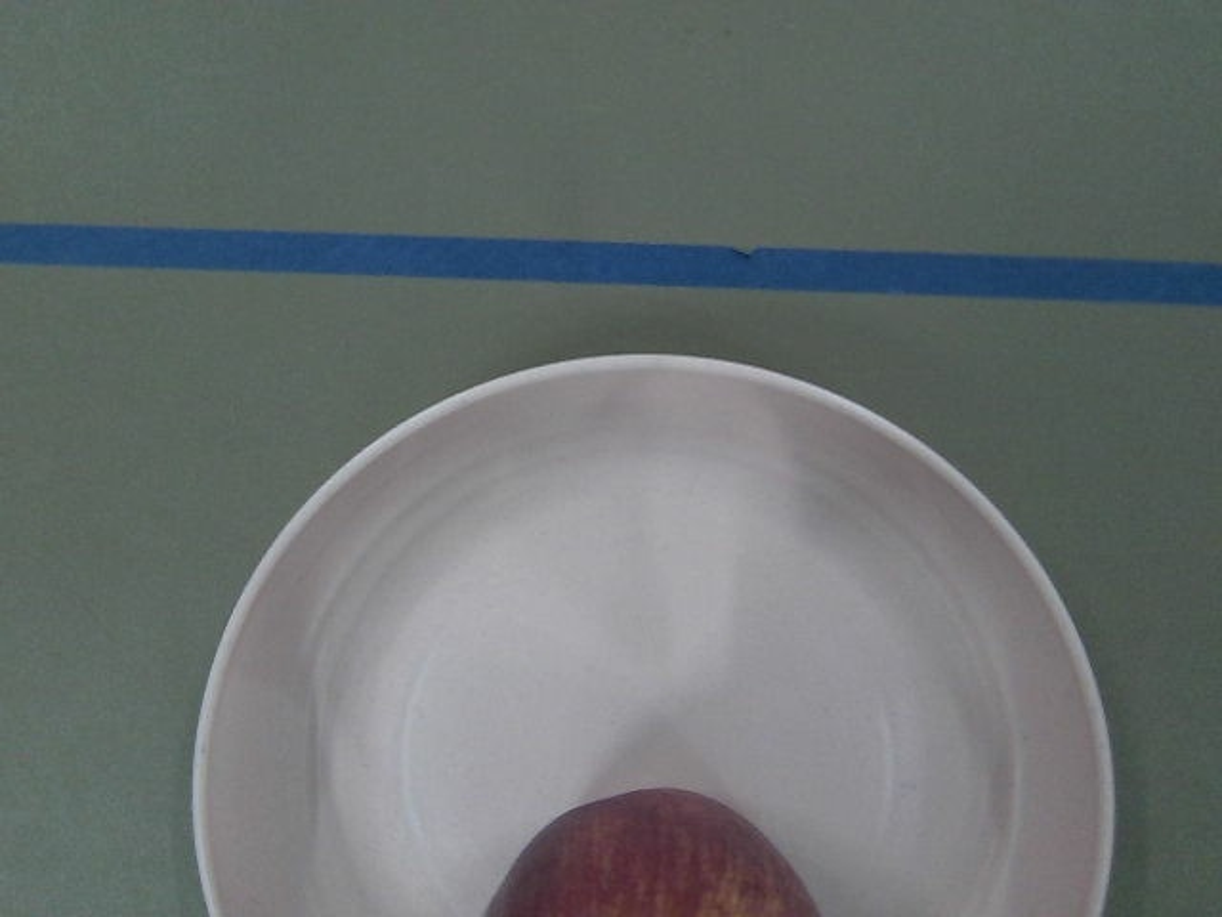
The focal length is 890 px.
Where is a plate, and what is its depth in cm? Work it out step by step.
Pixel: (613, 574)
Edge pixels: (224, 636), (1075, 636)
Apparent span = 1075 - 224 = 851 px
Actual span ~ 18.1 cm
Depth = focal length * actual span / apparent span = 890 * 18.1 / 851 = 18.9 cm
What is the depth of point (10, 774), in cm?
23.0
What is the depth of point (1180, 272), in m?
0.206
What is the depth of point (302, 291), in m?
0.218
